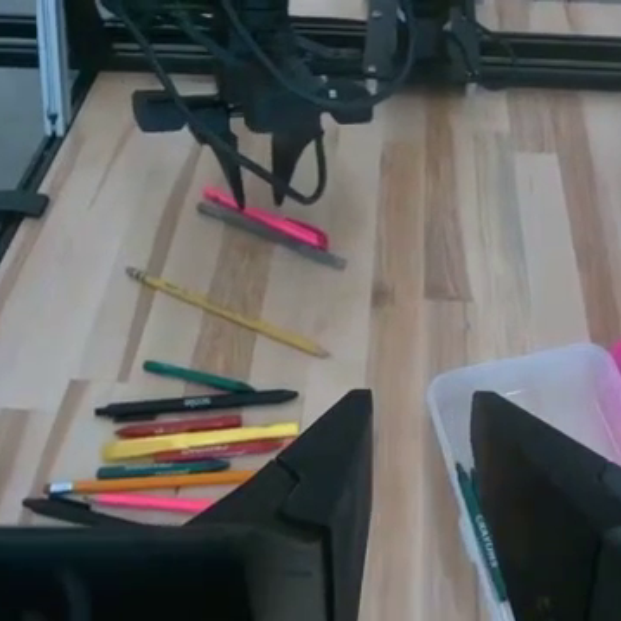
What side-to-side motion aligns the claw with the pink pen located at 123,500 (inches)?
left by 6.8
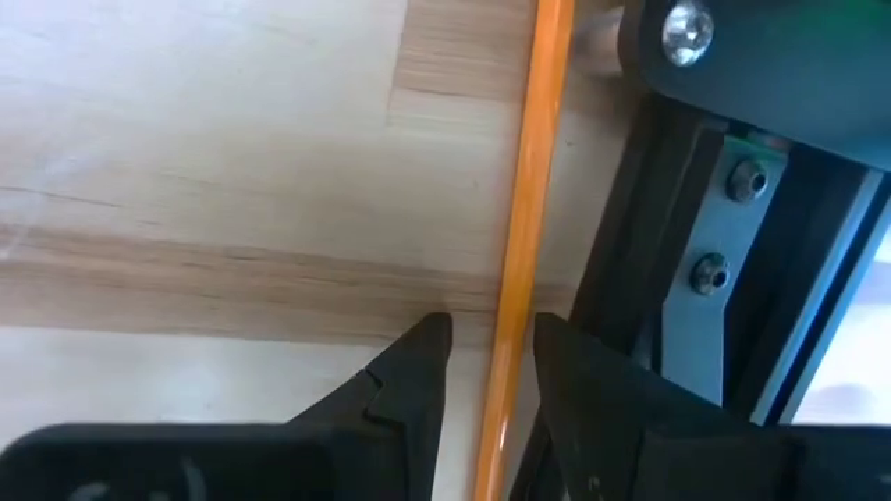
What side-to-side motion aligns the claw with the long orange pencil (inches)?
right by 0.2
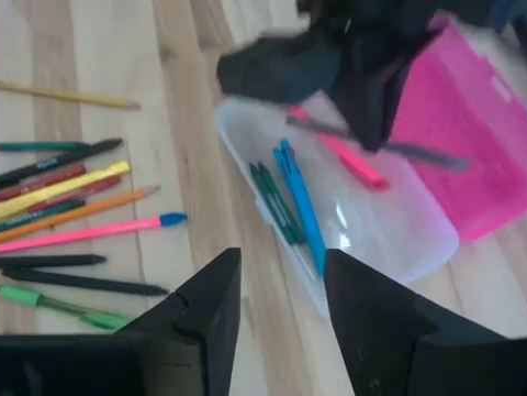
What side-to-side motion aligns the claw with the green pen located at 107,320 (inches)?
left by 5.2
